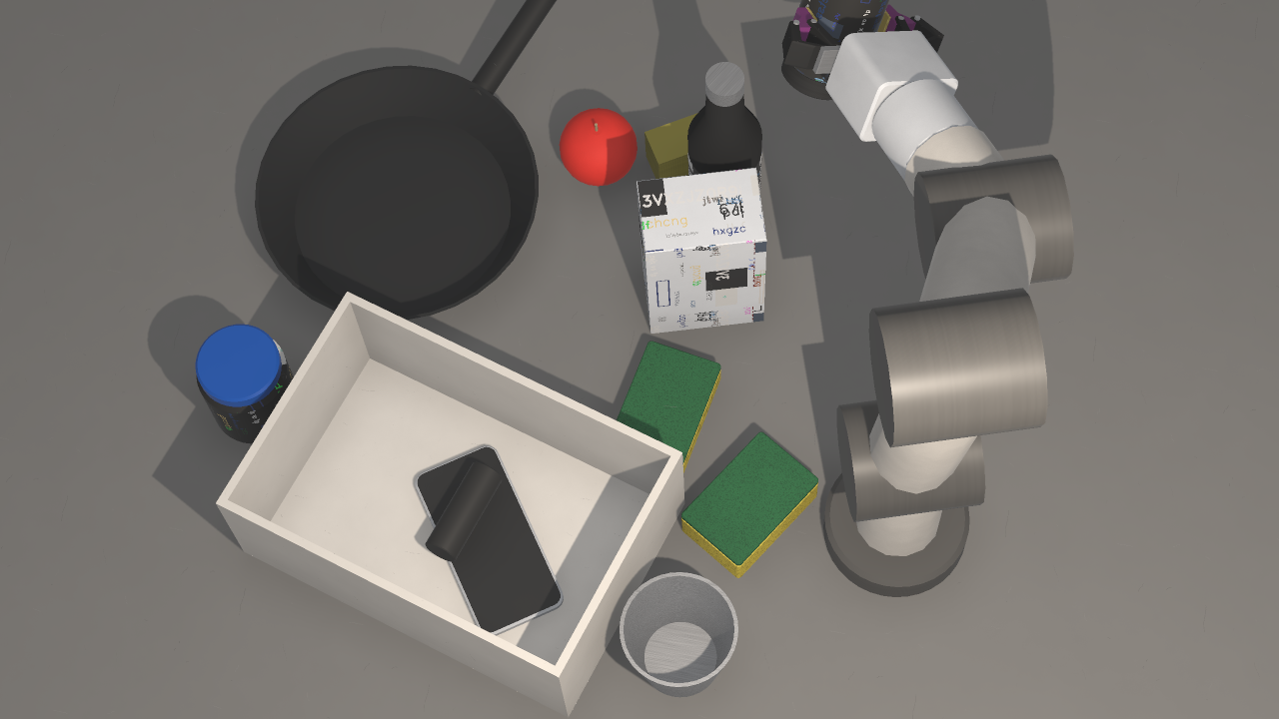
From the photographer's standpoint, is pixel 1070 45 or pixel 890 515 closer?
pixel 890 515

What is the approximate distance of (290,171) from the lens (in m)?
2.092

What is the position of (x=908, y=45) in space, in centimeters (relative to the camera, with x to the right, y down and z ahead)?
(20.0, -23.3, 180.7)

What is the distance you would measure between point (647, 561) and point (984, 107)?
510 millimetres

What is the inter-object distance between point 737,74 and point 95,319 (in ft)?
1.966

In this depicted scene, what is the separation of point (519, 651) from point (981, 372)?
1.631 ft

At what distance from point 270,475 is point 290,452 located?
3.0 centimetres

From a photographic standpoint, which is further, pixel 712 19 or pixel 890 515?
pixel 712 19

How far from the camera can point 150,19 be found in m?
2.177

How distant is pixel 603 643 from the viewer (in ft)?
6.295

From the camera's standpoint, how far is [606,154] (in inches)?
80.62

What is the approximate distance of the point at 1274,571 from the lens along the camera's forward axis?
194.7cm

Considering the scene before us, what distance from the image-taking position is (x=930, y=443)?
1.597 m

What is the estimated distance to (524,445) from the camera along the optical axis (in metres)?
2.006

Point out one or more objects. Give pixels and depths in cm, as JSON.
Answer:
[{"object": "sponge", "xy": [749, 504], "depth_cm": 194.2}, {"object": "cup", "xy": [678, 632], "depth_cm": 194.0}]

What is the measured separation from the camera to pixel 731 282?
1964 millimetres

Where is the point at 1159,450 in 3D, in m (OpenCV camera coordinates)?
(0.425, 0.075, 1.990)

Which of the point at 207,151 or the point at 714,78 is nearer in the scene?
the point at 714,78
